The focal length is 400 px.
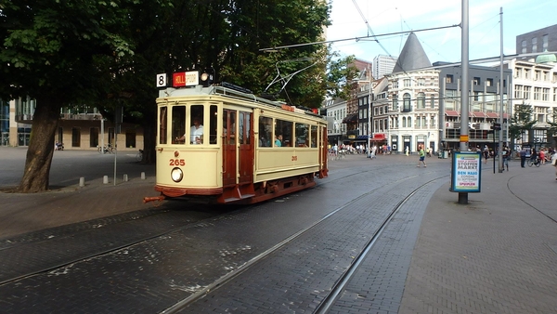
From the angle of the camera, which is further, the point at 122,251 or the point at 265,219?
the point at 265,219

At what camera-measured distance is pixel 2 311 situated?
417cm

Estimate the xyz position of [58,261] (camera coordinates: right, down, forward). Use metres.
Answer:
(-3.22, 1.53, 5.94)

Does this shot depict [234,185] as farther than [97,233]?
Yes

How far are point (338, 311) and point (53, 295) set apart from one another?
3.22 meters

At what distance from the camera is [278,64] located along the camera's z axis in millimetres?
19125

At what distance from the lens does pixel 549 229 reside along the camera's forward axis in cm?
877

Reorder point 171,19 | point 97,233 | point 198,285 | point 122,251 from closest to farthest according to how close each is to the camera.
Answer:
point 198,285 → point 122,251 → point 97,233 → point 171,19

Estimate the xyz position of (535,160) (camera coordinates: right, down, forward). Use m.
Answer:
(24.41, 0.31, 38.50)

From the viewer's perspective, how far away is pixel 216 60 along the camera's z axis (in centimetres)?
2028

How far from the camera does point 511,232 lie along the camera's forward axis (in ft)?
27.6

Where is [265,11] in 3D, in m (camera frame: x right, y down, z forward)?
(-0.59, -6.82, 19.00)

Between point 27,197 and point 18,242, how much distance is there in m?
5.40

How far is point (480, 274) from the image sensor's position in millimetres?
5637

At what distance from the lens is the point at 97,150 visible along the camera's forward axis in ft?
188

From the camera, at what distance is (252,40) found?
64.5ft

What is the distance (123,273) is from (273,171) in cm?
697

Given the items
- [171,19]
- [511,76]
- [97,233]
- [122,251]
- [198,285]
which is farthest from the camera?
[511,76]

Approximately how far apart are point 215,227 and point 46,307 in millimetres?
4314

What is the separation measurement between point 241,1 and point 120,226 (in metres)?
13.0

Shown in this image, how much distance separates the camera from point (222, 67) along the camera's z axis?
20.1m

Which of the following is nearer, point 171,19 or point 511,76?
point 171,19

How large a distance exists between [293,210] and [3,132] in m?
73.8
